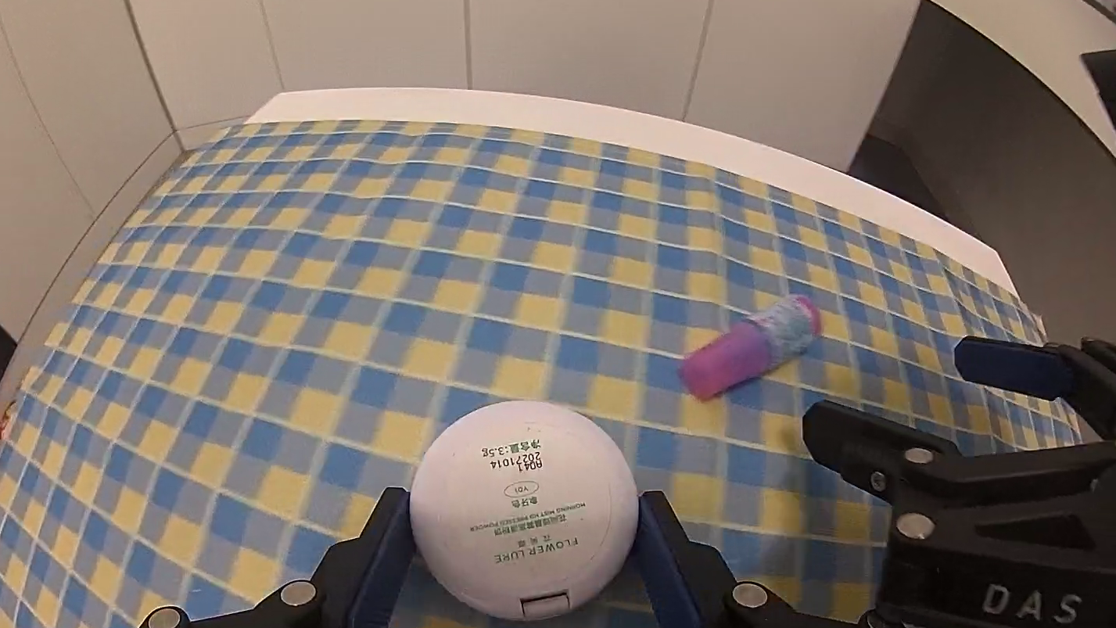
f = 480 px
**If the blue-and-yellow checked cloth seen at (337, 320) were picked up and set down at the tube, which way would it have moved across the image: left or right?**
Right.

**Compared with 2.4 centimetres, is the round white compact narrower? Return a boolean.**
False

**Is the round white compact sitting left or right of the tube in the photo?**
Left.

**To get to the round white compact, does the tube need to travel up or down in the frame?**
Down.

**Which direction on screen, down or up, brings the round white compact to the blue-and-yellow checked cloth seen at (337, 320)?**
Up.

